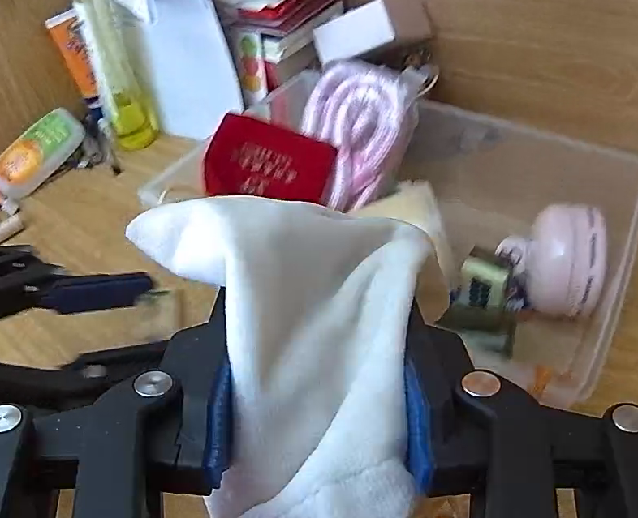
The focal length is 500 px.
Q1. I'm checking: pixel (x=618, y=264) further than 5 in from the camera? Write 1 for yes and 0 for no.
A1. 1

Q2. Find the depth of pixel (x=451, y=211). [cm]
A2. 34.0 cm.

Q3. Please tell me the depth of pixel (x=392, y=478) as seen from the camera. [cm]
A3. Close to 8.2 cm.

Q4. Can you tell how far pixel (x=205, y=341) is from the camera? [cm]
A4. Estimated at 9.7 cm.

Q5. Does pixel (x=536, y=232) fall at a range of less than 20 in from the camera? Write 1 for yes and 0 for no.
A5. 1

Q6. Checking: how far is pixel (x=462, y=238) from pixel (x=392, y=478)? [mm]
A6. Somewhere around 258 mm.

